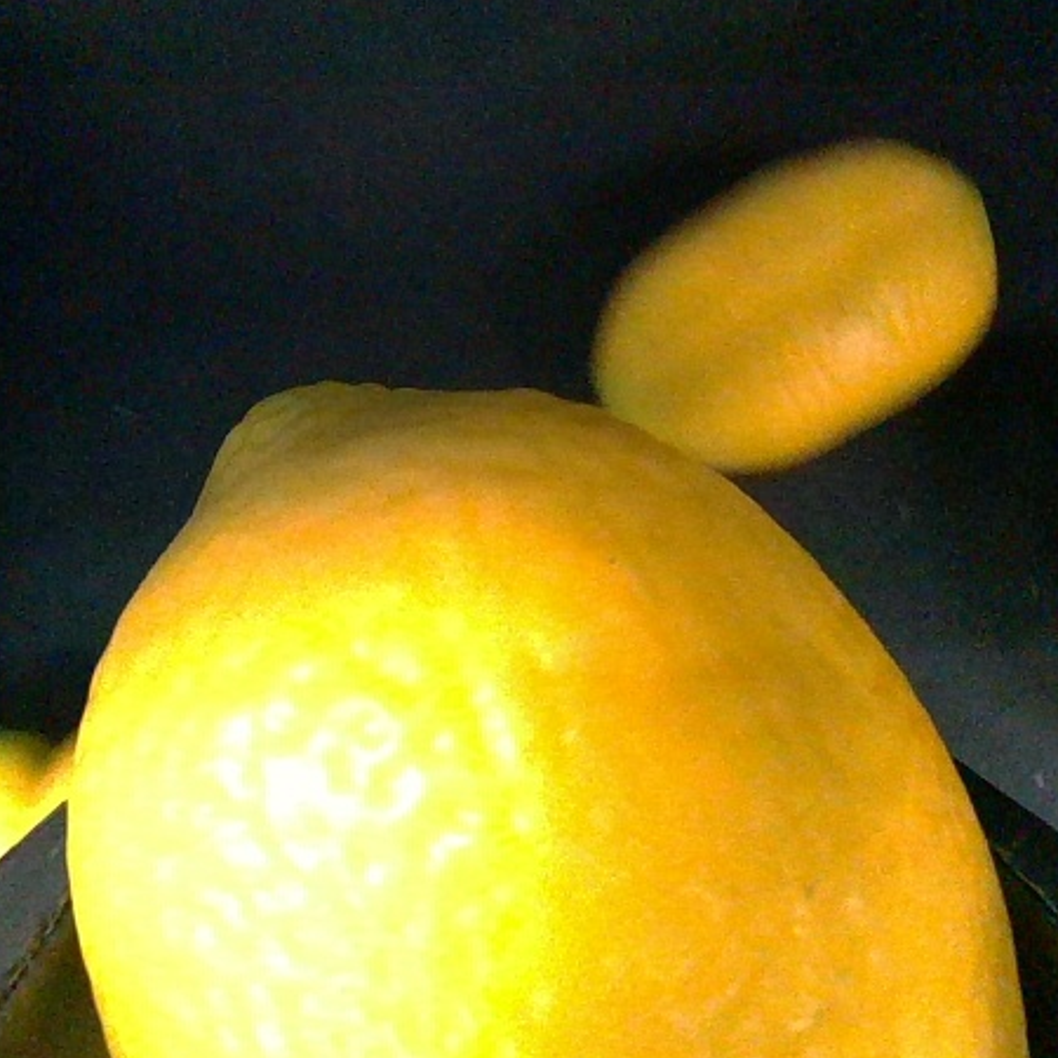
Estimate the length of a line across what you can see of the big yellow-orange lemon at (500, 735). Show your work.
Physical size ~ 6.3 cm
Opposite edges: (78, 735), (936, 735)
Size in the image = 936 - 78 = 858 px
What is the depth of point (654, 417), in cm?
19.3
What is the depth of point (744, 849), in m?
0.06
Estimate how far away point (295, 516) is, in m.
0.06
